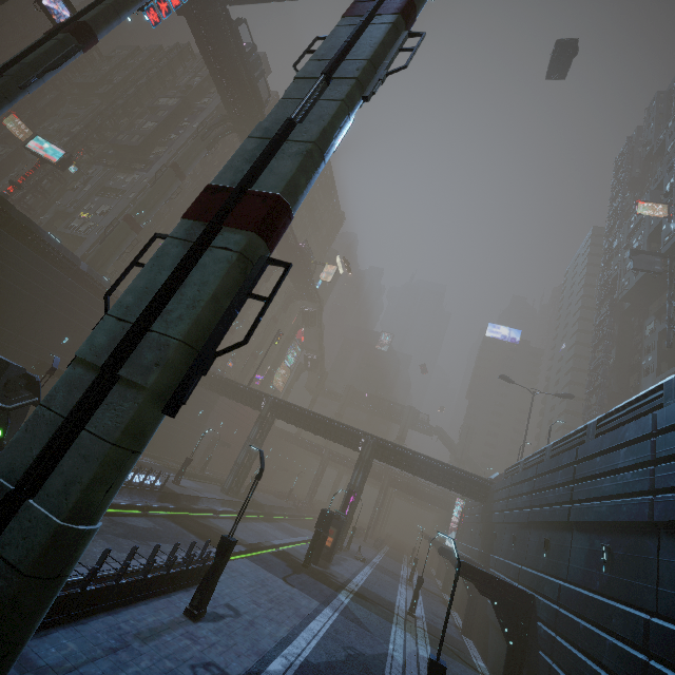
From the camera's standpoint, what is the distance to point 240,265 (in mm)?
6469

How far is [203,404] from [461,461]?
189ft

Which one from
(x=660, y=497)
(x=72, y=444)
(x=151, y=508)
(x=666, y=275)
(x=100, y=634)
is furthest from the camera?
(x=666, y=275)

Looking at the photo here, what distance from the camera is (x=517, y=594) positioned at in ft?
54.0

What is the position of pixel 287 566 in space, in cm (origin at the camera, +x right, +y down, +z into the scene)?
(-326, 1494, 2198)

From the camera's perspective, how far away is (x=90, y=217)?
139 feet

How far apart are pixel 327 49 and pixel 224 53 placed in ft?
125

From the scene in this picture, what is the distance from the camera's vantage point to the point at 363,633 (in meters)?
16.8

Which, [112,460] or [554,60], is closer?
[112,460]

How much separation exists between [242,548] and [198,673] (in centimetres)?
1505

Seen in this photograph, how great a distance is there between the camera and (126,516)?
834 inches

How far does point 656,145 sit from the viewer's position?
2095 inches

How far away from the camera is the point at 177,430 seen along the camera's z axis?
4741cm

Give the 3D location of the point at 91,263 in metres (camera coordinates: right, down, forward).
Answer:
(-25.65, -7.75, 35.16)

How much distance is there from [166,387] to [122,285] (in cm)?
4746

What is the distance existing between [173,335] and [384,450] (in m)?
34.7

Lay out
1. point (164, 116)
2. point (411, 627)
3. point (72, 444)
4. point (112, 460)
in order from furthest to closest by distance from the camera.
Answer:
1. point (164, 116)
2. point (411, 627)
3. point (72, 444)
4. point (112, 460)

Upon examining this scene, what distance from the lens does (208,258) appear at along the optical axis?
6555 mm

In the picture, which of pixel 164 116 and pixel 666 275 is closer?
pixel 666 275

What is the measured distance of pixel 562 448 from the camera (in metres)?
19.6

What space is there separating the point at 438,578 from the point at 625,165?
257 feet

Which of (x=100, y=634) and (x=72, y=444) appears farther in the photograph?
(x=100, y=634)

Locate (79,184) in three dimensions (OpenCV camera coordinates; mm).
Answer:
(-36054, -21456, 47188)
